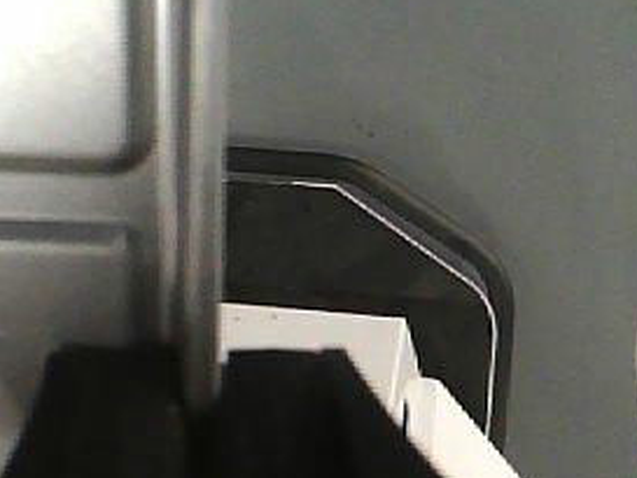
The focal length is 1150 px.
Less than 42 cm from the camera: is that where pixel [435, 245] is?

No

With pixel [80, 5] as zero, what's the depth of pixel [537, 404]? Use centimeters. Use a full sentence.

Along the optical axis, pixel [537, 404] is offset behind pixel [80, 5] by 94.6 cm.

does pixel [451, 64] exceed 40 cm in distance from the camera

Yes

farther from camera: pixel [540, 229] than pixel [166, 343]?

Yes

Please tell me the depth of pixel [197, 385] as seen from the camera. Use centimeters. Use a full sentence.

The camera is separated from pixel [197, 385] by 10.7 cm.

Length of the straight line joining pixel [537, 404] and pixel [451, 64]? Use centimeters. Use a full sentence.

The vector from pixel [537, 404] to pixel [451, 64] has a length of 31.7 cm.

